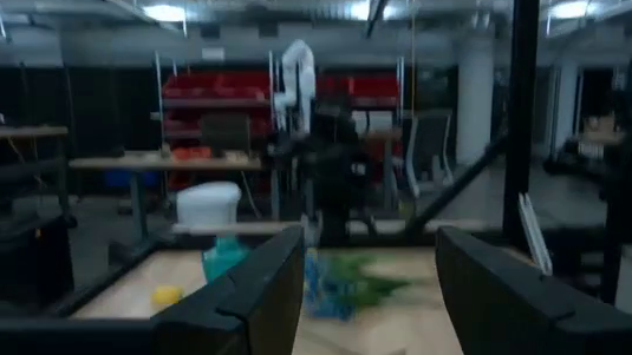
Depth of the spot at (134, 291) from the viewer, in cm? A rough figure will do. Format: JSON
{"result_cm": 62}
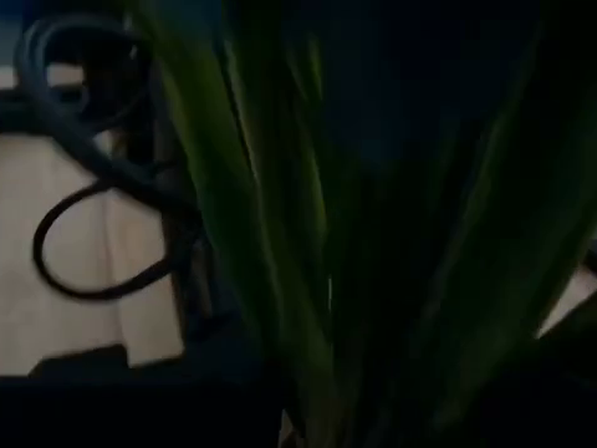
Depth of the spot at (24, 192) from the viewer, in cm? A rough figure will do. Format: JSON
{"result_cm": 35}
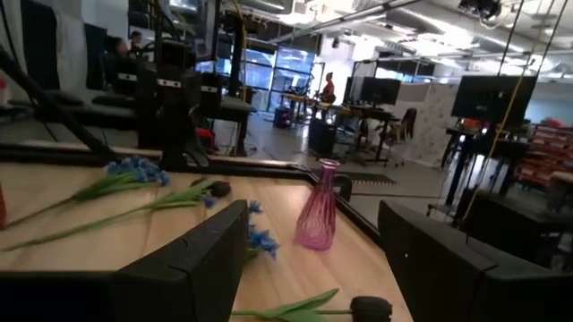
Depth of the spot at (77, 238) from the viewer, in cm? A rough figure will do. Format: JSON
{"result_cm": 40}
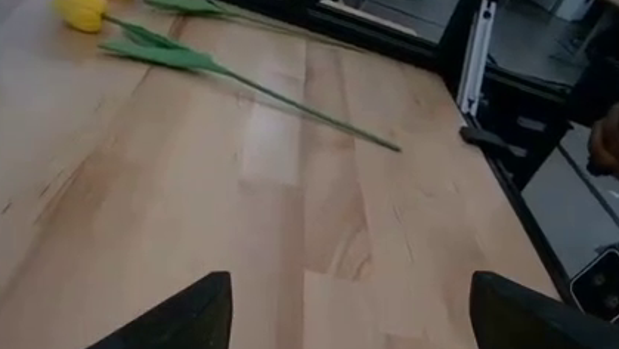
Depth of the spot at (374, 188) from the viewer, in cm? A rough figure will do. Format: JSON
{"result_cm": 37}
